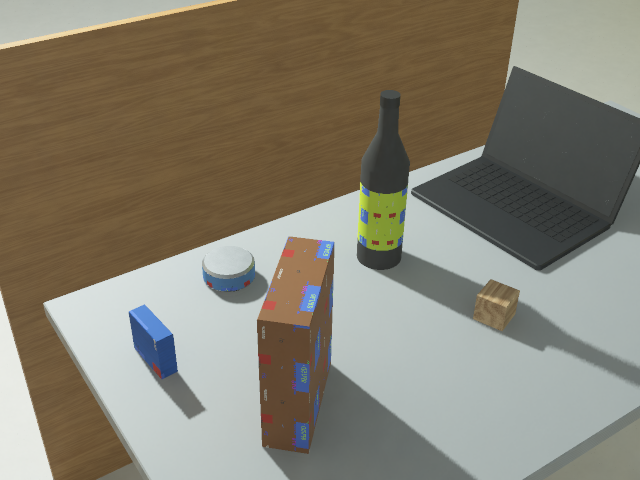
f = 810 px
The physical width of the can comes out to eight centimetres.
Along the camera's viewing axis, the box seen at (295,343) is ninety-three centimetres out.
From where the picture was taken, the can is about one hundred twenty-nine centimetres away.
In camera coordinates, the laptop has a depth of one hundred fifty-four centimetres.
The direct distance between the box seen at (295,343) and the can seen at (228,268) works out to thirty-nine centimetres.
